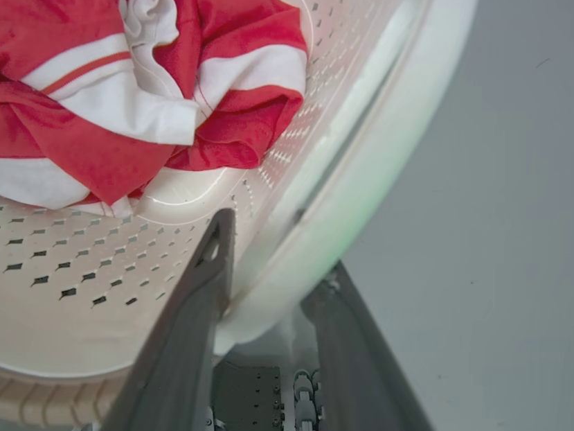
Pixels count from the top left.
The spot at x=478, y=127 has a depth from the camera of 27 cm.
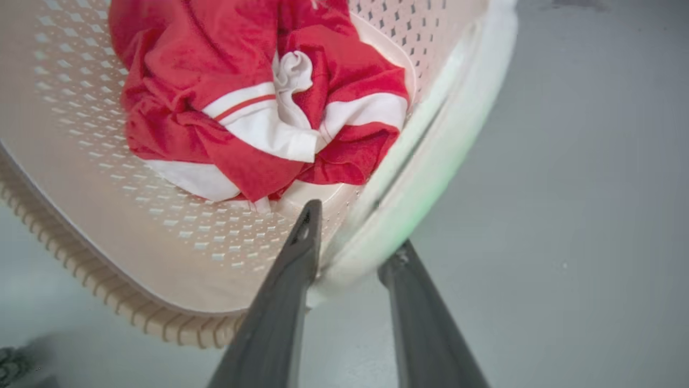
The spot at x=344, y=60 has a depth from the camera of 23 cm.
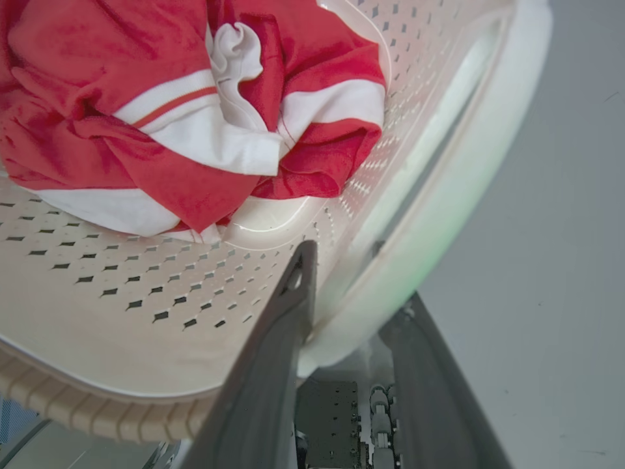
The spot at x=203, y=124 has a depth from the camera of 19 cm.
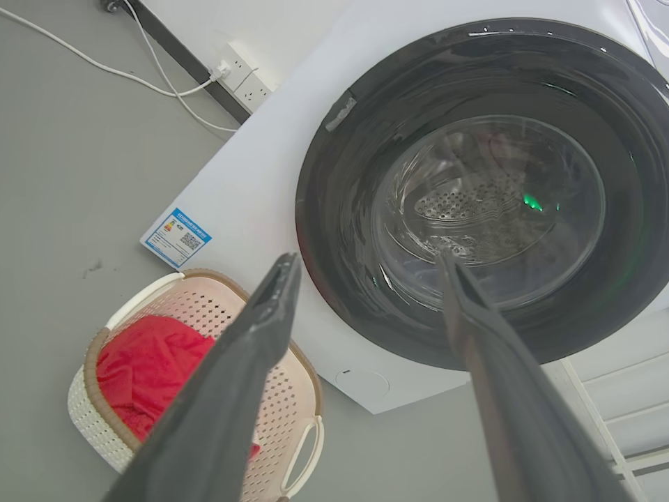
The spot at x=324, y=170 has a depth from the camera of 43 cm.
